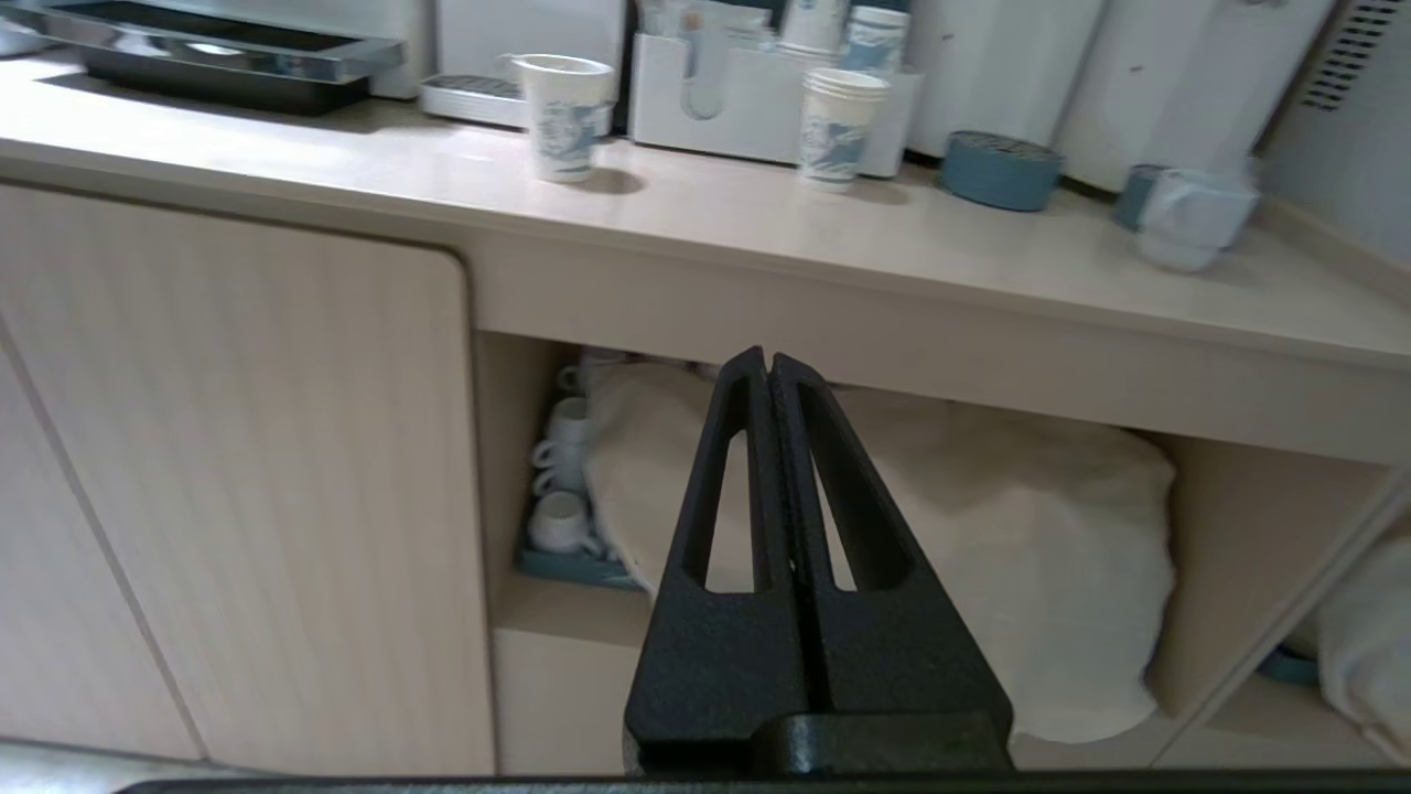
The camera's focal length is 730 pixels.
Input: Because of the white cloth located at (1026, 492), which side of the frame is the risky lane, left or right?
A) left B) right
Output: B
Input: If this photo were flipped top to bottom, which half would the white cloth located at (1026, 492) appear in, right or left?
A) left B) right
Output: B
